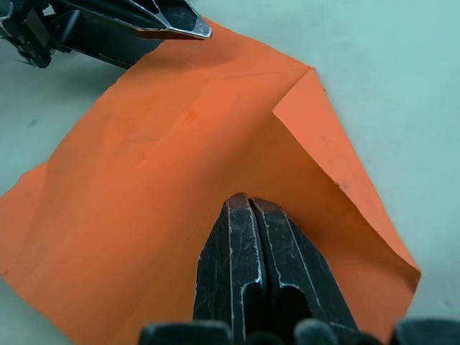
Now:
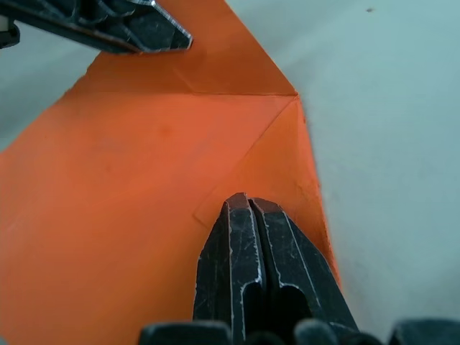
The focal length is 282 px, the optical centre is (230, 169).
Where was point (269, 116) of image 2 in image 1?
[301, 76]
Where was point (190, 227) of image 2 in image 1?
[224, 171]
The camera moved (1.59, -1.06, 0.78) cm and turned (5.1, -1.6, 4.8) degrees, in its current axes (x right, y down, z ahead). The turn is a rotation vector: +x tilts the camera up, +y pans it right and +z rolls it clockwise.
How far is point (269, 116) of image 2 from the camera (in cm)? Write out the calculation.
Match in image 1: (301, 76)
Lens distortion: small
Without the rotation = (301, 76) rotated by (-5.1, 1.6, -4.8) degrees = (301, 97)
Parallax in x = 301 - 269 = 32 px
Pixels from centre = 301 - 230 = 71 px
Depth = (focal length × move right - pixels from centre × move ahead) / parallax = (282 × 1.59 - 71 × 0.78) / 32 = (448.38 - 55.38) / 32 = 393 / 32 = 12.3 cm
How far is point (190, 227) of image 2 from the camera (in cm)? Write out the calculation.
Match in image 1: (224, 171)
Lens distortion: small
Without the rotation = (224, 171) rotated by (-5.1, 1.6, -4.8) degrees = (233, 196)
Parallax in x = 233 - 190 = 43 px
Pixels from centre = 233 - 230 = 3 px
Depth = (focal length × move right - pixels from centre × move ahead) / parallax = (282 × 1.59 - 3 × 0.78) / 43 = (448.38 - 2.34) / 43 = 446.04 / 43 = 10.4 cm
